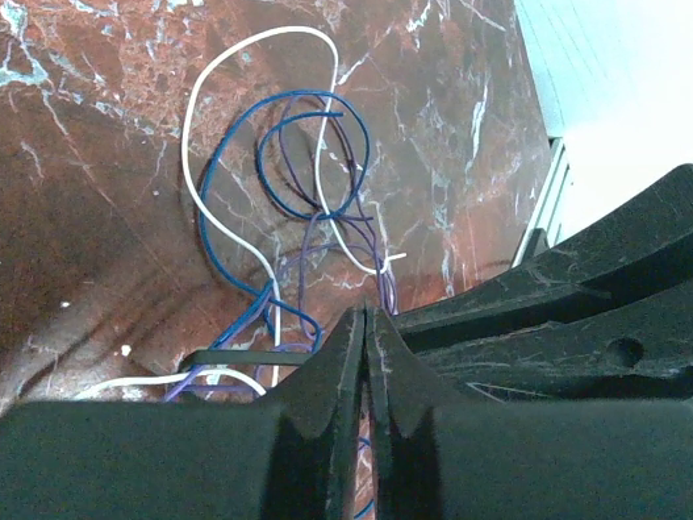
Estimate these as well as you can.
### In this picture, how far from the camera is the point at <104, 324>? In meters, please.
It's 0.166 m away.

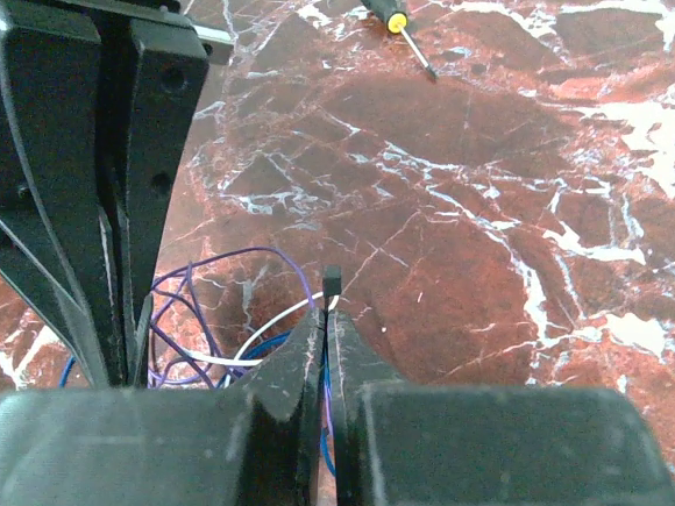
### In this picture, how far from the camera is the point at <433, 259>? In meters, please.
It's 0.227 m away.

